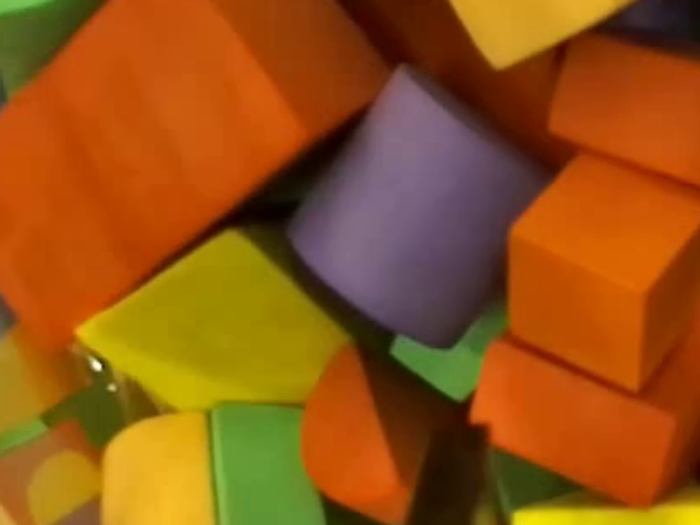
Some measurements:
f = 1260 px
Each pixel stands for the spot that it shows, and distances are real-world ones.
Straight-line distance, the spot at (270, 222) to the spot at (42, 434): 6.7 cm.
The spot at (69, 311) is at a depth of 25.2 cm.
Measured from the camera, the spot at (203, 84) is 22.1 cm away.
